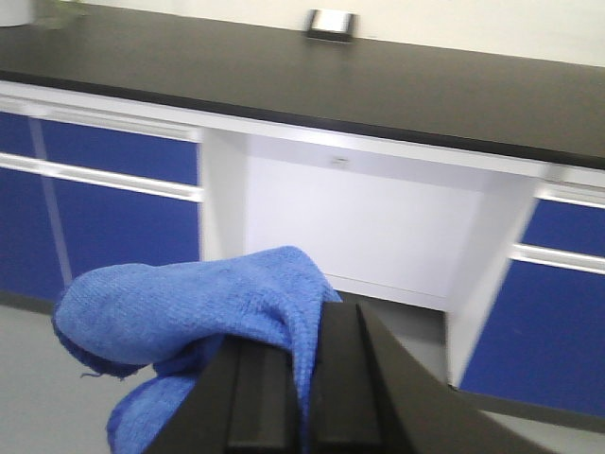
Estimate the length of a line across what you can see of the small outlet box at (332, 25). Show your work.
Real size ≈ 14.7 cm
Opposite edges: (307, 23), (355, 27)
Apparent size = √((355 - 307)² + (27 - 23)²) = 48 px
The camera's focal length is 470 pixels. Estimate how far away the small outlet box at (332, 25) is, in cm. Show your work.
Depth = focal length × real size / apparent size = 470 × 14.7 / 48 = 143.9 cm
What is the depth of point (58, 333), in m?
0.17
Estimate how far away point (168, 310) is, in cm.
11.4
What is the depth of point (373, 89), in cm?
105.7
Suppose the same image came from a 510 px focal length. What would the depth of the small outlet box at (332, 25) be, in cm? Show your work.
Depth = focal length × real size / apparent size = 510 × 14.7 / 48 = 156.2 cm
